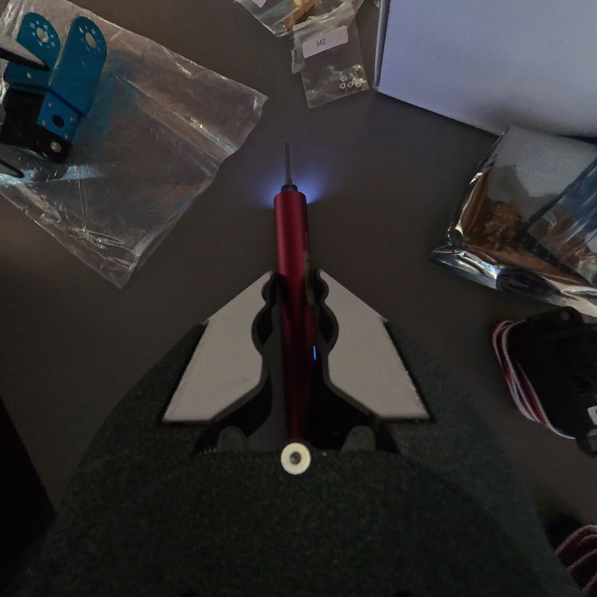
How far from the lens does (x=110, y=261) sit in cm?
18.7

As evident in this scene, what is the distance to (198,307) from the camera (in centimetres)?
16.9

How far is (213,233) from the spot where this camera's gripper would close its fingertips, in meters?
0.07

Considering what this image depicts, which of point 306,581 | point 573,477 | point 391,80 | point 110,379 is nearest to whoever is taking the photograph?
point 306,581

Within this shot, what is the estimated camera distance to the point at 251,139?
0.578 feet

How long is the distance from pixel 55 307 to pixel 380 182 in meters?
0.25

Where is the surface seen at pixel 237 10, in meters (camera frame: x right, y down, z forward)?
(-0.047, -0.221, 0.192)

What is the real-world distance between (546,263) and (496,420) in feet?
0.27

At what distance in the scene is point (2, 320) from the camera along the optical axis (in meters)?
0.20

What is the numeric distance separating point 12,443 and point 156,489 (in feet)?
0.94

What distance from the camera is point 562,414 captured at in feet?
0.32

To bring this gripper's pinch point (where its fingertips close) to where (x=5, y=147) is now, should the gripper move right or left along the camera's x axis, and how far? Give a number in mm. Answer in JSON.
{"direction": "left", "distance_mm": 260}

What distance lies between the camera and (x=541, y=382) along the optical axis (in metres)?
0.10

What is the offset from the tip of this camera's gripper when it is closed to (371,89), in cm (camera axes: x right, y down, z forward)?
(4.8, -12.1, 1.1)

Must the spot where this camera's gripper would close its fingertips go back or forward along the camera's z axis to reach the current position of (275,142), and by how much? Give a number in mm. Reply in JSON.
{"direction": "forward", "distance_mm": 20}

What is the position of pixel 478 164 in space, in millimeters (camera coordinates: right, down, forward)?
(104, -78, 145)

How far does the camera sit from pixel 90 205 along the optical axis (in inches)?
7.73

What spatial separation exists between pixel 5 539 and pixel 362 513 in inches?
15.01

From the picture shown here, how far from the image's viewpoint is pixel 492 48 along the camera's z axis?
0.364ft

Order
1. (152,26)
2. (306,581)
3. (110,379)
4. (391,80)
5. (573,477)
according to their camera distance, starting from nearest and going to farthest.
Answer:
1. (306,581)
2. (573,477)
3. (391,80)
4. (110,379)
5. (152,26)

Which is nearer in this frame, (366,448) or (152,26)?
(366,448)

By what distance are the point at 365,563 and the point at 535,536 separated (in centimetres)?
3.2

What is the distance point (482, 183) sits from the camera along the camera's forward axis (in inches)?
4.96

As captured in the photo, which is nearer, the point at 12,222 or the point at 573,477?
the point at 573,477

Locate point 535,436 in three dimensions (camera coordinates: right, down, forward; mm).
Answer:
(117, 68, 124)

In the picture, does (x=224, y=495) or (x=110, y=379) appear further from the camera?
(x=110, y=379)

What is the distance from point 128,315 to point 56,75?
0.19 meters
